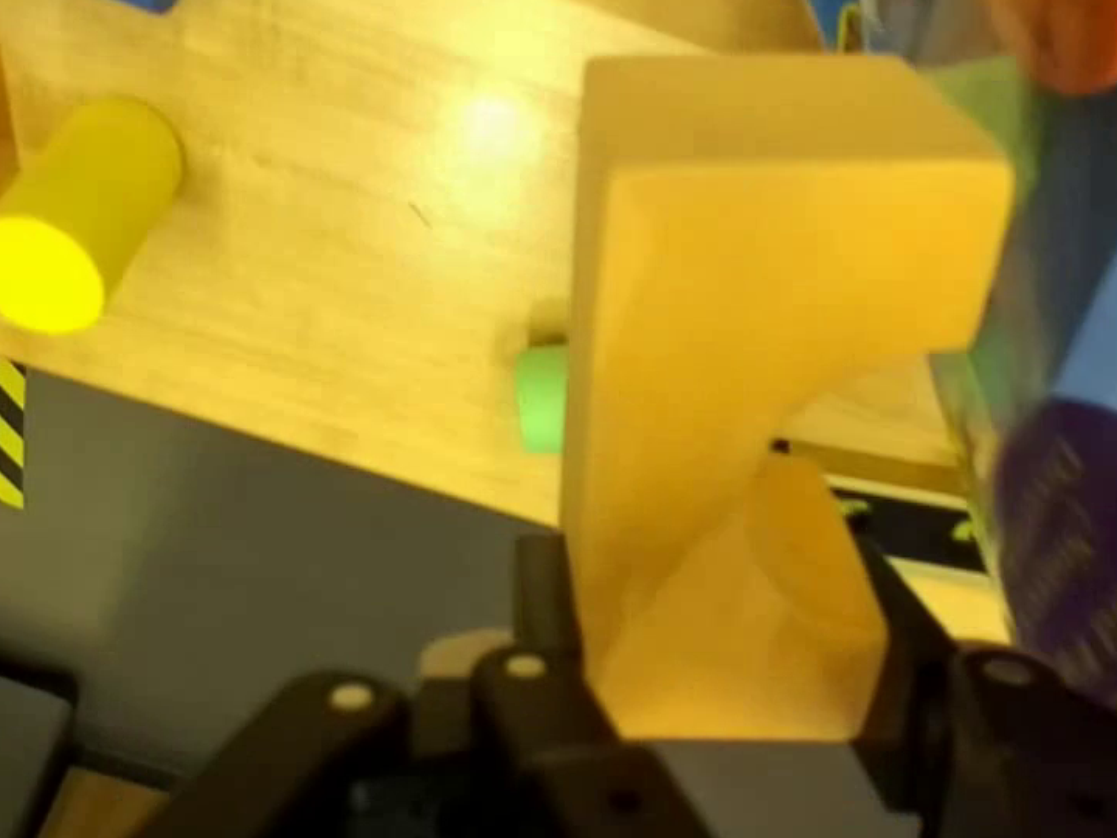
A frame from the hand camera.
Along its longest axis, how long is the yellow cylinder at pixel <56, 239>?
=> 7.9 centimetres end to end.
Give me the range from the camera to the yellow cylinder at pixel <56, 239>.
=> Close to 31.0 centimetres.
